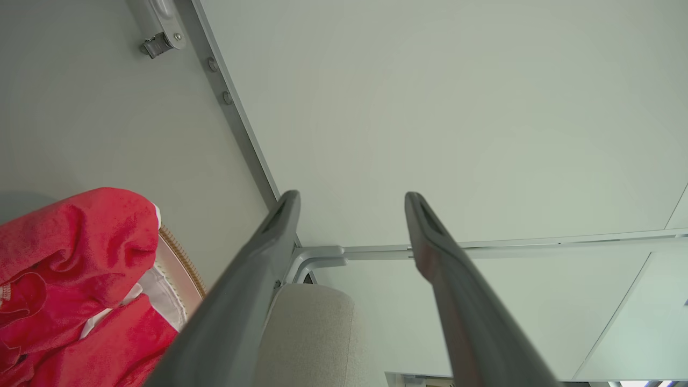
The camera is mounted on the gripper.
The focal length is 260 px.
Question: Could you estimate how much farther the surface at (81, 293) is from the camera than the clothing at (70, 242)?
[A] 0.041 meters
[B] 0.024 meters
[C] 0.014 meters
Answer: [A]

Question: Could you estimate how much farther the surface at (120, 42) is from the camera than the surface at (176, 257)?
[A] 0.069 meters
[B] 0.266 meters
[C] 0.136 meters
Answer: [A]

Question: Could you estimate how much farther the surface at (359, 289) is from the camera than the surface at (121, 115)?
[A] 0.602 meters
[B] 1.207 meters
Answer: [A]

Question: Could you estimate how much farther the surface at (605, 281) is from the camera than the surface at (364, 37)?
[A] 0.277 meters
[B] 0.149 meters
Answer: [A]

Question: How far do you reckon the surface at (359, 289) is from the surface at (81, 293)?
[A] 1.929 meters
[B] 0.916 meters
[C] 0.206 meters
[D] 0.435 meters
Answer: [B]

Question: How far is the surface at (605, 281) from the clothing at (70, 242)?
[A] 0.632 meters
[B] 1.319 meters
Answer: [B]

